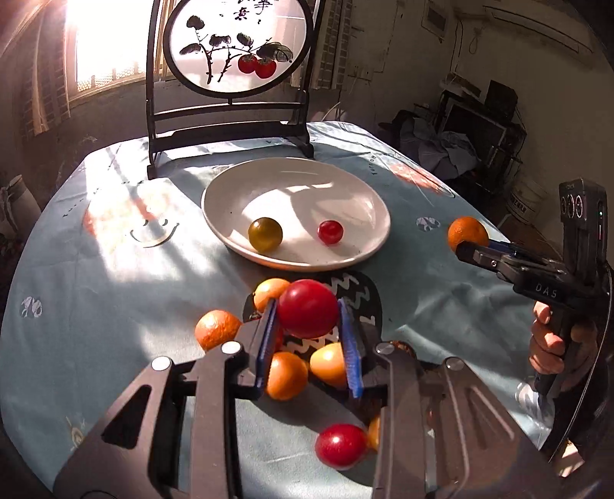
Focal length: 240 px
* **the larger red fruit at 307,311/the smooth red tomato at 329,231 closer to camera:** the larger red fruit
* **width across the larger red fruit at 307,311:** 3.0cm
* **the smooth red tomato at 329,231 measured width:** 3.1cm
